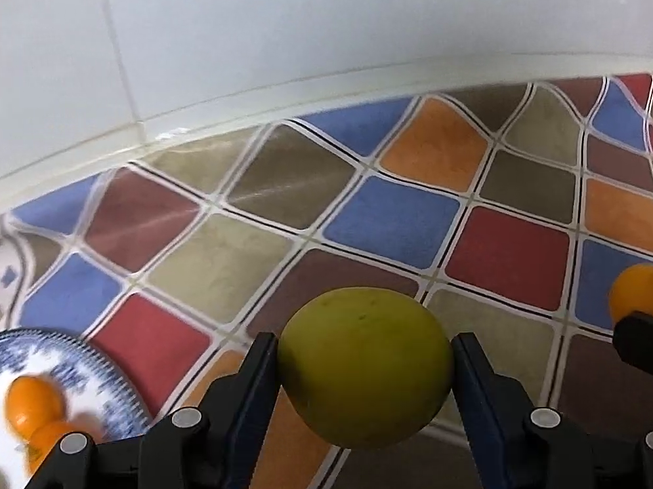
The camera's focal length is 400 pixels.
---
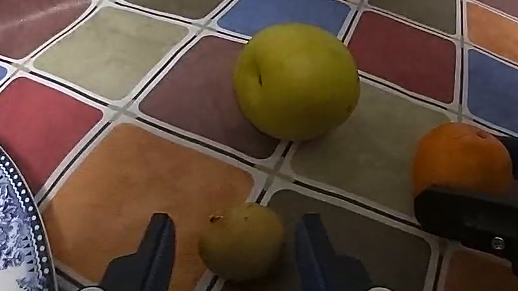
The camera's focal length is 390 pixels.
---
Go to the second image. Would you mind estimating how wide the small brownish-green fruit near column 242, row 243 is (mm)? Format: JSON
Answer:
{"estimate_mm": 26}
